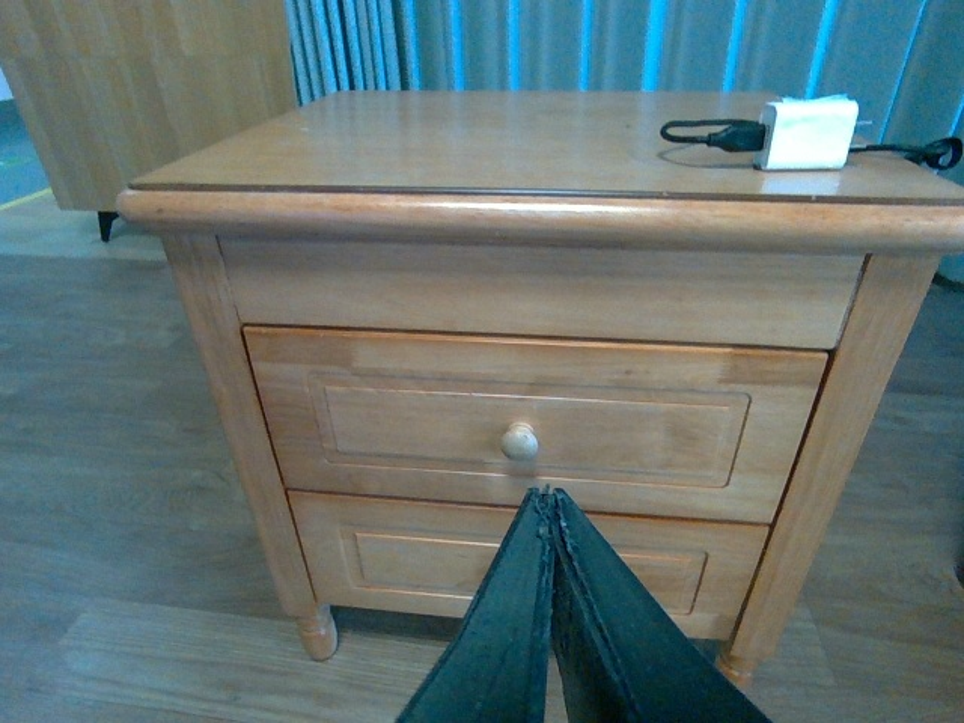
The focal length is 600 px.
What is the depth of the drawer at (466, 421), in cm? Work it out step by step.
True size ≈ 36.1 cm
Opposite edges: (266, 411), (800, 438)
Apparent size = √((800 - 266)² + (438 - 411)²) = 535 px
Depth = focal length × true size / apparent size = 600 × 36.1 / 535 = 40.5 cm
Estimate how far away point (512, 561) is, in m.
0.08
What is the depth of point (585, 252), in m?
0.33
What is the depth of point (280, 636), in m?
0.63
